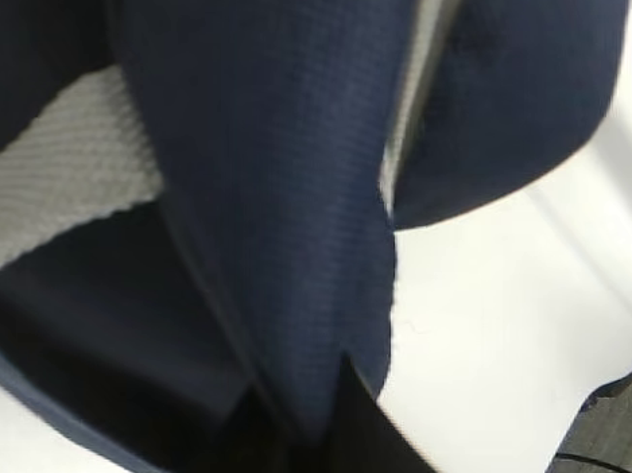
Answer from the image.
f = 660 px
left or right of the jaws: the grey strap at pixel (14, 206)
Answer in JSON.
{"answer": "left"}
